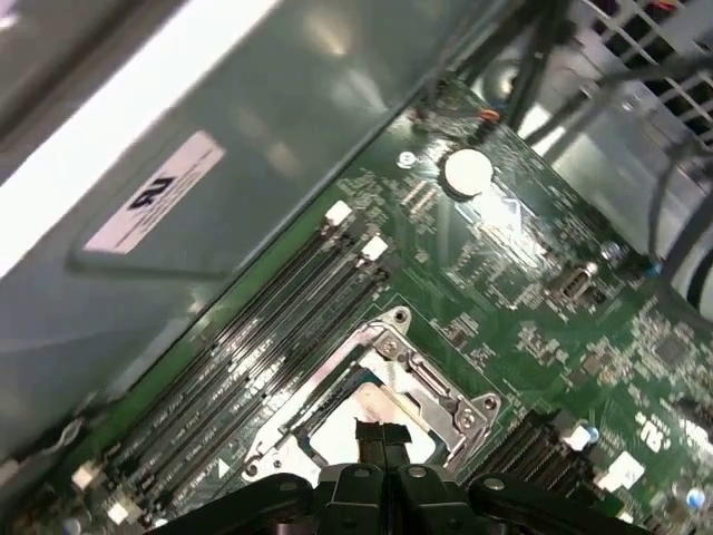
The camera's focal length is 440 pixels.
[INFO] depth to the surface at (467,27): 18 centimeters
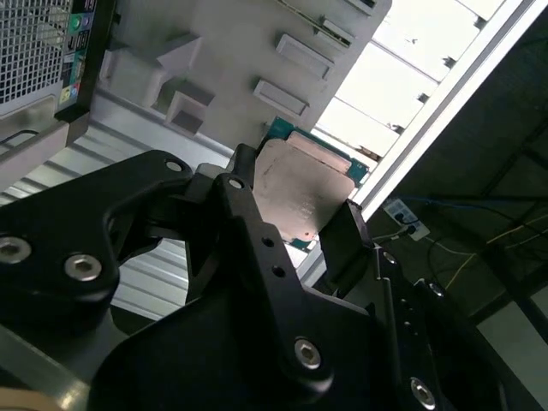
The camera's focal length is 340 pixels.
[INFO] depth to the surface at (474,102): 113 centimeters
